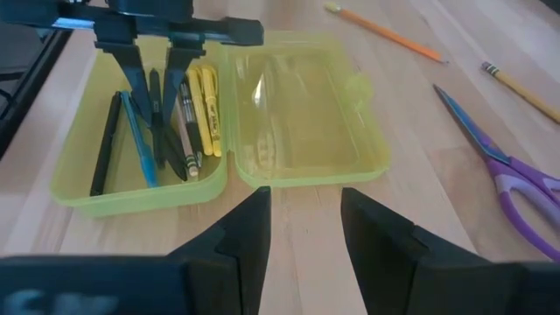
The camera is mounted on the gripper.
If the camera swivels sideways, in which direction, right or left, does the blue pen located at <144, 152> get centred before it is lost? left
Relative to the black pen located at <103, 157>, is a rightward gripper move in the camera view a move away from or toward it? away from
